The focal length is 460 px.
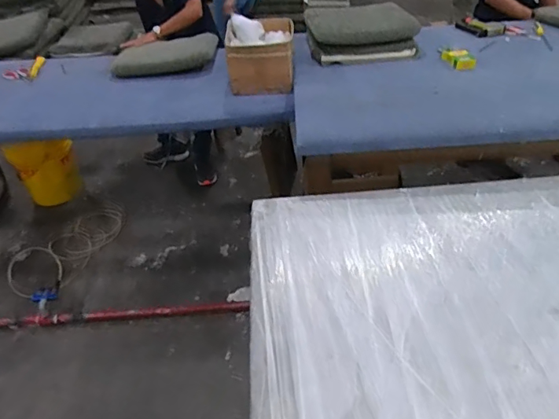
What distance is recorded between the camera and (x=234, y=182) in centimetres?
262.1

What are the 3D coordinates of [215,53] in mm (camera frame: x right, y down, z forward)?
(-287, -695, 2065)

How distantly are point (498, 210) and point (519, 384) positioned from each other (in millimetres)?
571

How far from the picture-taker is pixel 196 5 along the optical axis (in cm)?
220.2

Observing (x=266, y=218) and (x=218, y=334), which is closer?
(x=266, y=218)

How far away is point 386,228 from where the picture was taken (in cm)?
128.7

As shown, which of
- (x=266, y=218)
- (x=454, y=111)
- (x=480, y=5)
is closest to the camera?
(x=266, y=218)

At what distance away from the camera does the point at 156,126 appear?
68.03 inches

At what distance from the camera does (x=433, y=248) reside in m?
1.209

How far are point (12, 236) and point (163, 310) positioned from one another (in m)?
1.100

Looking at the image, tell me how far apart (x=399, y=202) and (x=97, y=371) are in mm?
1231

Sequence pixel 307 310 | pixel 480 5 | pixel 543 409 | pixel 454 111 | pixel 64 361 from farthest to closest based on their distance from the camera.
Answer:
pixel 480 5 → pixel 64 361 → pixel 454 111 → pixel 307 310 → pixel 543 409

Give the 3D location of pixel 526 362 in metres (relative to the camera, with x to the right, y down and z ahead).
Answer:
(0.495, 0.307, 0.914)

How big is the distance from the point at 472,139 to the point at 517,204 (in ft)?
0.771

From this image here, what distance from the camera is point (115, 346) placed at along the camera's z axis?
69.89 inches

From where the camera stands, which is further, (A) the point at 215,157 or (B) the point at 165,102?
(A) the point at 215,157

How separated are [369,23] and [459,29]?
19.66 inches

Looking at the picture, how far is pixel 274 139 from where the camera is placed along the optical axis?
5.792 ft

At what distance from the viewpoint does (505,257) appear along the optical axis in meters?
1.148

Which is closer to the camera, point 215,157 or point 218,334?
point 218,334

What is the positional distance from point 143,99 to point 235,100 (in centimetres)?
41.0

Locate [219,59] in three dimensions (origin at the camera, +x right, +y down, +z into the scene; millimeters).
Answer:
(-268, -675, 2079)

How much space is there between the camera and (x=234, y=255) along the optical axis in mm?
2134
